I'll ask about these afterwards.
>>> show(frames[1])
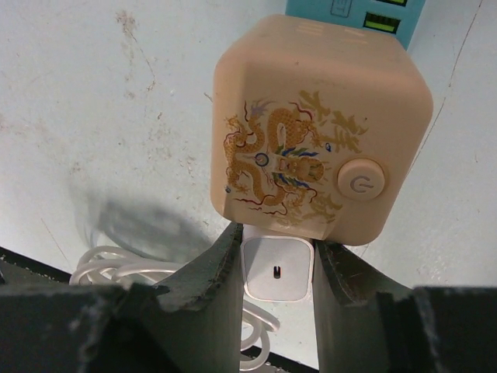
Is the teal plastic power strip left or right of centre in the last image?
Right

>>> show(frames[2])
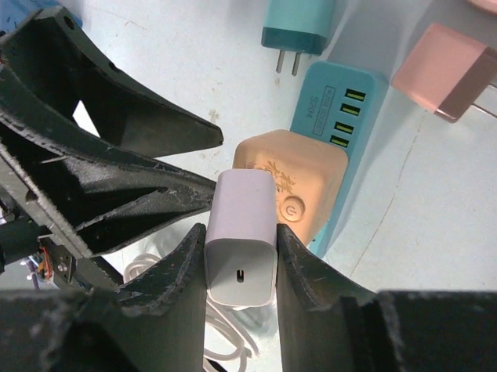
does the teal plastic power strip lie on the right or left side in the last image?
Right

